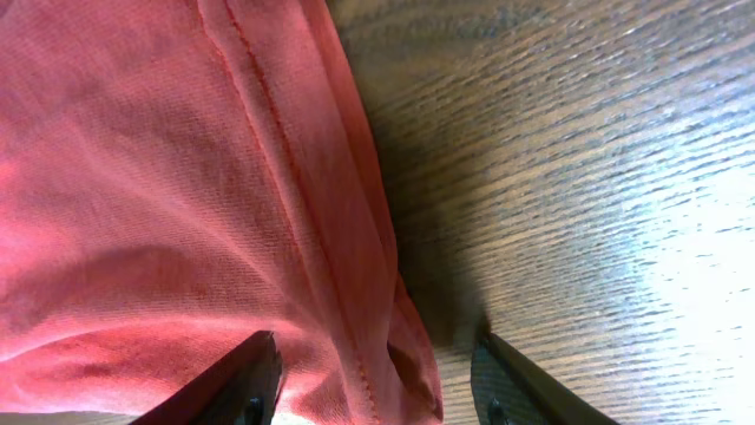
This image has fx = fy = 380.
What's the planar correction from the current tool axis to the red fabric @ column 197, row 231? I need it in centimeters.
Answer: Move the gripper 4.5 centimeters to the left and 2.5 centimeters up.
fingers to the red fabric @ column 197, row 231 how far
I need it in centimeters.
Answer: The gap is 5.4 centimeters.
